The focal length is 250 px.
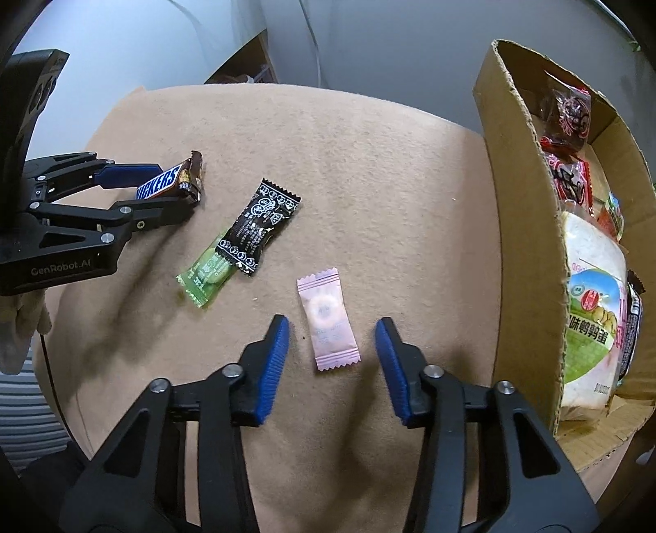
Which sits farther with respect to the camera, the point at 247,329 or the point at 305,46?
the point at 305,46

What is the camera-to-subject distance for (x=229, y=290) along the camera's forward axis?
0.439ft

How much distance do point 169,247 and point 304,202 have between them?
0.316 feet

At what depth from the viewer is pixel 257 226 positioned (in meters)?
0.13

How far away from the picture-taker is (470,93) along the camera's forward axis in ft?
1.34

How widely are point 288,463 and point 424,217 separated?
16.0 centimetres

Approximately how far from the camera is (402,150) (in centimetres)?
14.4

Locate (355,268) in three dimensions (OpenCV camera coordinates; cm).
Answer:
(1.3, 0.5, 13.0)

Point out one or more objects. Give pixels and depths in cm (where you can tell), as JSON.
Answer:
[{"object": "green packet", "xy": [207, 274], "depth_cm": 13.2}, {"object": "bar", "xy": [167, 184], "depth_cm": 13.4}, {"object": "bread bag", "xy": [590, 311]}, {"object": "cloth-covered table", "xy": [369, 164], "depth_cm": 14.4}, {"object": "cardboard box", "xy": [529, 229], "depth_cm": 8.7}, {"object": "black packet", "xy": [258, 225], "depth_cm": 13.2}]

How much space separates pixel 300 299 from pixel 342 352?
1.37 inches

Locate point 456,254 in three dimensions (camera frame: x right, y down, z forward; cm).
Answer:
(7.0, -0.3, 12.6)

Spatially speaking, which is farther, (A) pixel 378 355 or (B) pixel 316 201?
(B) pixel 316 201

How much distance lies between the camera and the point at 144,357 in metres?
0.13

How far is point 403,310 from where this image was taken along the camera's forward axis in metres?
0.12

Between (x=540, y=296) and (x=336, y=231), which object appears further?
(x=336, y=231)

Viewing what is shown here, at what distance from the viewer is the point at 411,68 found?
0.43m

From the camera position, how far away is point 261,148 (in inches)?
6.09

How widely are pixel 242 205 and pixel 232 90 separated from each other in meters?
0.13
